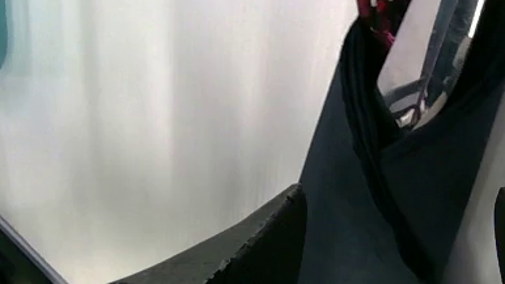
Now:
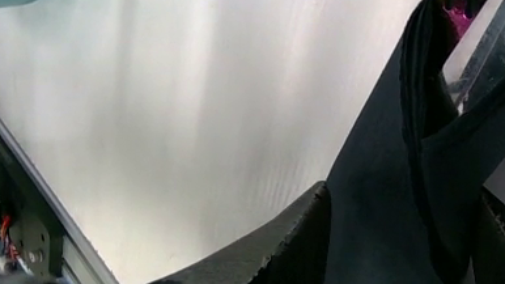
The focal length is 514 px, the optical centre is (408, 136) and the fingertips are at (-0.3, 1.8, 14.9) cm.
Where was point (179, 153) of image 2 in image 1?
[158, 193]
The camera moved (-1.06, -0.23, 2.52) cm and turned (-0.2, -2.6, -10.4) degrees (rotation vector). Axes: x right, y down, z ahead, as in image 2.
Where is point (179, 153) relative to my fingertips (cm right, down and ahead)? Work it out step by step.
In image 1: (158, 193)
Lens distortion: small
With the camera's turn undone = (158, 193) rotated by (0.2, 2.6, 10.4) degrees = (180, 147)
Shift in y = 147 - 153 = -6 px, too small to triangulate
Estimated depth: about 25.4 cm
Right of the camera = (x - centre x) * depth / focal length = (179 - 408) * 25.4 / 514 = -11.3 cm
Down from the camera = (y - centre y) * depth / focal length = (153 - 136) * 25.4 / 514 = 0.8 cm
Offset = (right, down, depth) - fingertips = (-11.3, 0.8, 25.4) - (-0.3, 1.8, 14.9) = (-11.0, -1.0, 10.5) cm
Between the fingers? no
